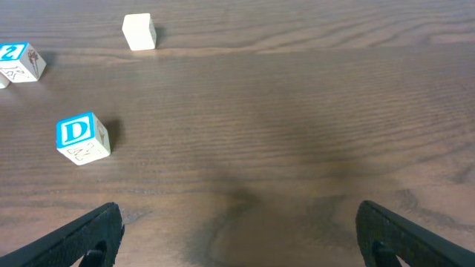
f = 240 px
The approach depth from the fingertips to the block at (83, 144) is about 0.10 meters.
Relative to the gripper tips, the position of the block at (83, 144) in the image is higher.
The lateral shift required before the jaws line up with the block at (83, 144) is 0.12 meters left.
